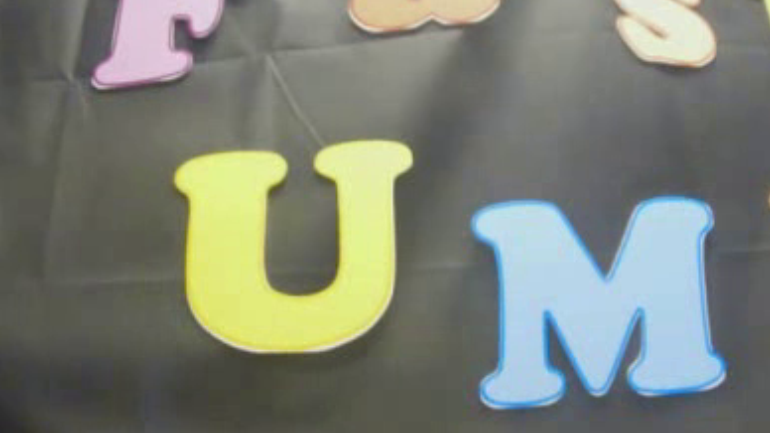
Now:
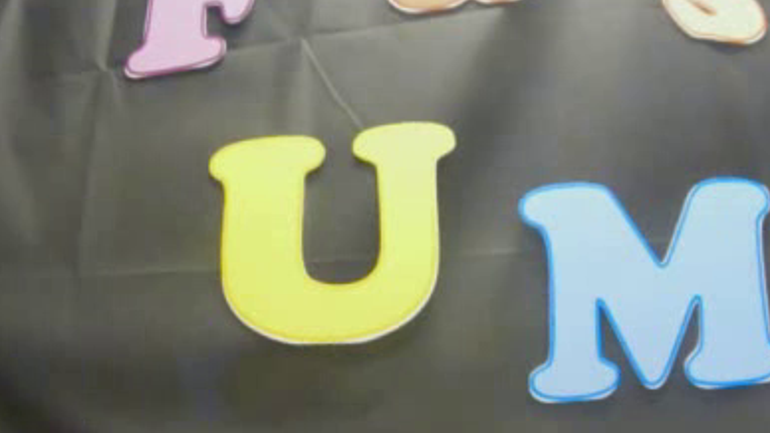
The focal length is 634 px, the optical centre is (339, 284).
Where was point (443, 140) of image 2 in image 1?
[401, 157]
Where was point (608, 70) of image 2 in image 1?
[561, 91]
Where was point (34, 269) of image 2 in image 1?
[1, 276]
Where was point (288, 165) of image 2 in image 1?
[251, 180]
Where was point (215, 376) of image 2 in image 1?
[178, 383]
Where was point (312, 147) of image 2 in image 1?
[274, 163]
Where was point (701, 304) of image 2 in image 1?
[644, 317]
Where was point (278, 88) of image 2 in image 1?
[243, 103]
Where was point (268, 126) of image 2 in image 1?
[232, 140]
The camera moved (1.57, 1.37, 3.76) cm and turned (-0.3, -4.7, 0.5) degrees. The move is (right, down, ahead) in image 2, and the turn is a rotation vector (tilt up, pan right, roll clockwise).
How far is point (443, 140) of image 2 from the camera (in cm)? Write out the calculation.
Same point in image 1: (401, 157)
Lens distortion: too large to triangulate
Depth ~ 86.3 cm
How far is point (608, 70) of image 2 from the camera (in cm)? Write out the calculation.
Same point in image 1: (561, 91)
Lens distortion: too large to triangulate
Depth ~ 83.7 cm
